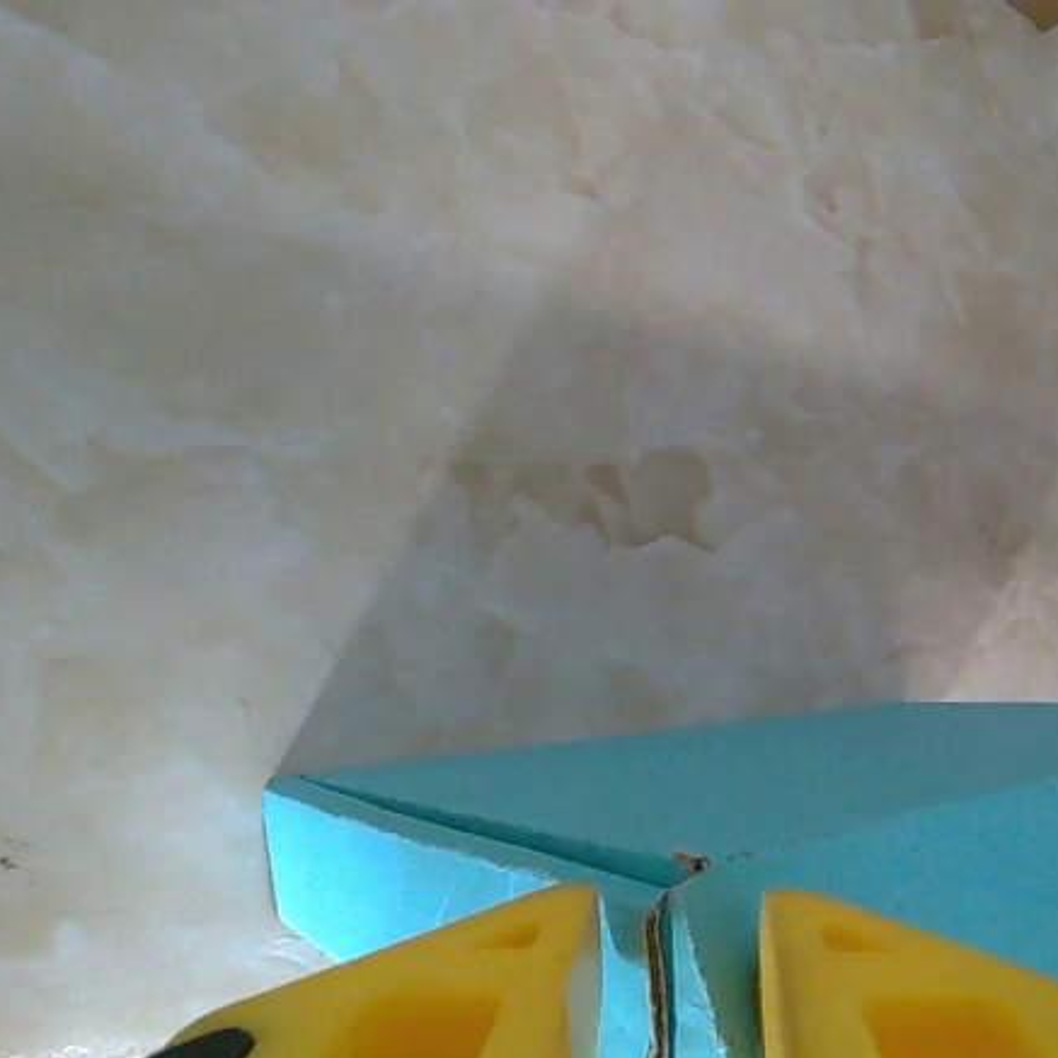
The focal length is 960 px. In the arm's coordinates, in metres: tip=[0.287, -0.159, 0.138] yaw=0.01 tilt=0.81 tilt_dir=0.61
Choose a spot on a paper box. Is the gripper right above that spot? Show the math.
Paper box: pixel (1005, 800)
Where the gripper would land: (639, 918)
Gap right in the image ≈ 0.062 m
Gap up in the image ≈ 0.003 m
Image right, in the arm's axes = (cos(yaw), sin(yaw)) = (cos(0.01), sin(0.01)) = (1.000, 0.010)
Image up, in the arm's axes = (-sin(yaw), cos(yaw)) = (-0.010, 1.000)
Move = gap right × image right + gap up × image up = 0.062 × (1.000, 0.010) + 0.003 × (-0.010, 1.000) = (0.062, 0.004) m
Goal = tip + move = (0.287, -0.159) + (0.062, 0.004) = (0.349, -0.155) m
Length of the move = √(0.062² + 0.004²) = 0.062 m
Lined up (within 0.02 m)? 0.062 ≥ 0.02, so no
